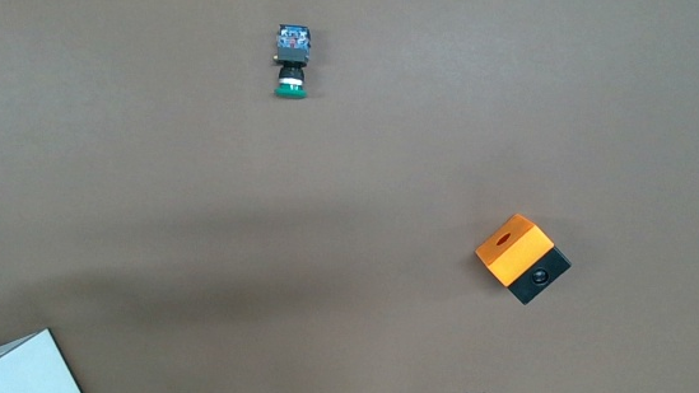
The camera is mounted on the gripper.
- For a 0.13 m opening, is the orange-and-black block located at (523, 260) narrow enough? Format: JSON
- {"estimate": true}
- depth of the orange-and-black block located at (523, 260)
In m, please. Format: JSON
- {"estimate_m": 0.554}
